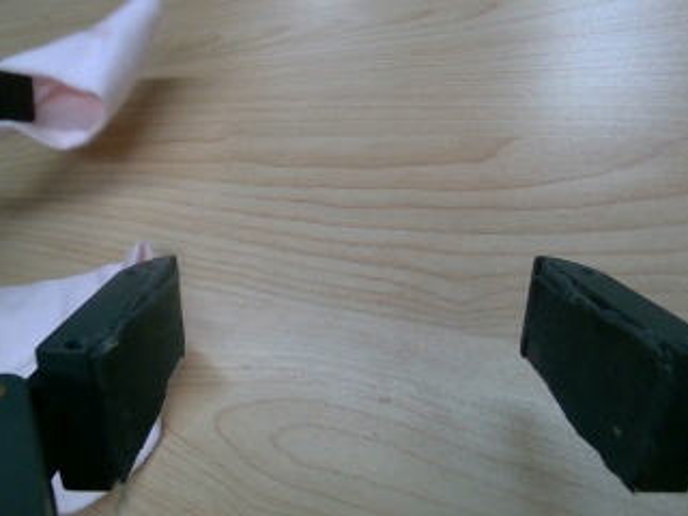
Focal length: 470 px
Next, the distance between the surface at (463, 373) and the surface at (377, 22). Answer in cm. 20.1 centimeters
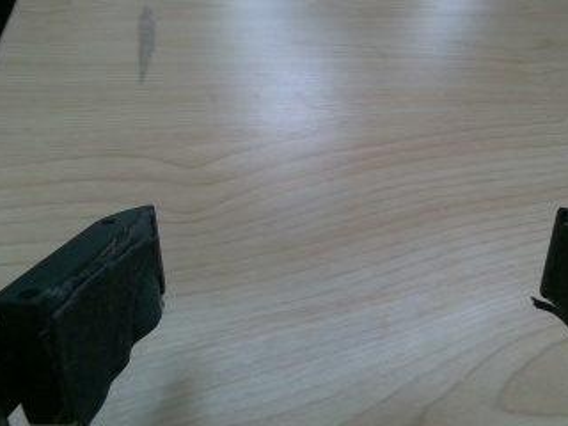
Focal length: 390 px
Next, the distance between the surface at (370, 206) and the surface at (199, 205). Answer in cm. 7.0 centimeters
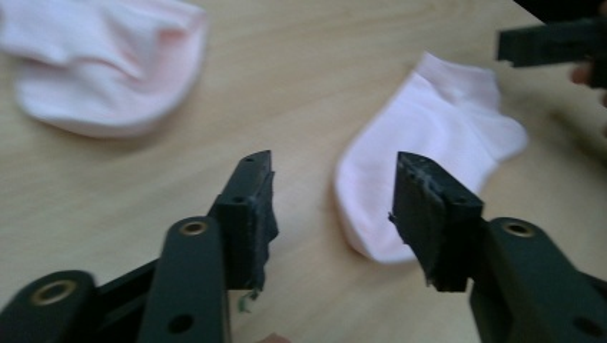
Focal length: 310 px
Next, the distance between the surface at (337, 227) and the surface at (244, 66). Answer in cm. 11.0 centimeters
